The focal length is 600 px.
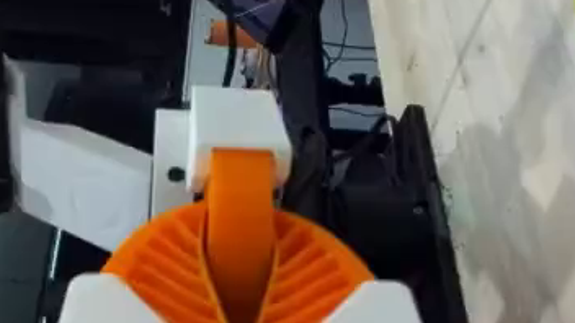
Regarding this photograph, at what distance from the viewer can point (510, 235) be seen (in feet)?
1.108

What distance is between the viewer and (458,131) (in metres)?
0.413

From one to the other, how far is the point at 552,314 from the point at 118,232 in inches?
8.46

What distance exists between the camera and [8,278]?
116.66 inches

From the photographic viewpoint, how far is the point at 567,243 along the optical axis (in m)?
0.290

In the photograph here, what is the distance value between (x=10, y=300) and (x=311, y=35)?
2660 millimetres

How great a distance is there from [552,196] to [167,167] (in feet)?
0.612

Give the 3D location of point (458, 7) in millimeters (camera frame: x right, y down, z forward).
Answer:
(116, -106, 429)

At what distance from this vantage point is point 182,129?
0.254m

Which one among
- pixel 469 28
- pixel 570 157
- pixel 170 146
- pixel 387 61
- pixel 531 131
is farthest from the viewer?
pixel 387 61

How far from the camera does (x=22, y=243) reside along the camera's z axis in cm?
306.1

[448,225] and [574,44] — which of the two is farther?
[448,225]

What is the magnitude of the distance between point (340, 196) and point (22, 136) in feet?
0.680

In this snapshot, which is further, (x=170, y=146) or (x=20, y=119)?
(x=20, y=119)

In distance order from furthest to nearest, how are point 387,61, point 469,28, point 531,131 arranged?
point 387,61 → point 469,28 → point 531,131

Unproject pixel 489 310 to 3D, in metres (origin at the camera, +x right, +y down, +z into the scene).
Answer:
(0.114, 0.086, 0.352)

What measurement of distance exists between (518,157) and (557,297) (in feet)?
0.262

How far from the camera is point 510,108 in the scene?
349 mm

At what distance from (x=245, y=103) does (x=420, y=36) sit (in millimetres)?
298

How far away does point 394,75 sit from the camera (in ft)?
1.804

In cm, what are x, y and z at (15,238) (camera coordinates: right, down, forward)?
(-145.8, 41.6, 306.2)

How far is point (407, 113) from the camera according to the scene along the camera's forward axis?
480 millimetres
